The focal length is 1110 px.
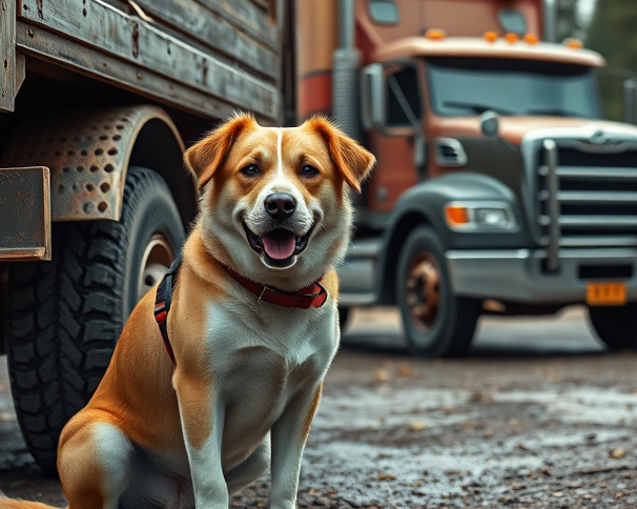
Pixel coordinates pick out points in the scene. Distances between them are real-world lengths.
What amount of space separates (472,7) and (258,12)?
5808mm

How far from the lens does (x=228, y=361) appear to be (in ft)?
10.2

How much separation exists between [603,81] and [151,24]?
117ft

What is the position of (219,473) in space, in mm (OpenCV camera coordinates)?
(-278, 614, 3120)

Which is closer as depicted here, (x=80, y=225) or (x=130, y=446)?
(x=130, y=446)

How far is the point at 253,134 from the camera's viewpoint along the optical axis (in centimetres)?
328

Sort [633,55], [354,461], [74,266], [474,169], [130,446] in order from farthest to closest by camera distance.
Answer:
[633,55]
[474,169]
[354,461]
[74,266]
[130,446]

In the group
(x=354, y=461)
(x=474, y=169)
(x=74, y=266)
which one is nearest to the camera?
(x=74, y=266)

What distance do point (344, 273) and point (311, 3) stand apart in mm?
2683

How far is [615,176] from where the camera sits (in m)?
9.50

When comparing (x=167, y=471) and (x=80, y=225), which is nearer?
(x=167, y=471)

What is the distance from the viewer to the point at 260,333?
314cm

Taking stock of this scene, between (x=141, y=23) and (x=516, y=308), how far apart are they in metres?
6.27

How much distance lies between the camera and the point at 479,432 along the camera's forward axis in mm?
5806

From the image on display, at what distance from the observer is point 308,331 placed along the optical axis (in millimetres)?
3230

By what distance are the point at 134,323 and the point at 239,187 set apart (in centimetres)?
62

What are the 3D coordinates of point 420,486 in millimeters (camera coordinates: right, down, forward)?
(409, 925, 4425)

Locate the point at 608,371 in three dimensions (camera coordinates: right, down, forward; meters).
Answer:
(2.23, 0.90, 8.50)

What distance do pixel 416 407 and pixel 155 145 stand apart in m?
2.81

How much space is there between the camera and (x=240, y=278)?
320cm

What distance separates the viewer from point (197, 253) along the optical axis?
3.34 meters

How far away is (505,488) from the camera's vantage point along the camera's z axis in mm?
4352

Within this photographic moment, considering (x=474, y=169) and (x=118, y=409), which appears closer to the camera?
(x=118, y=409)
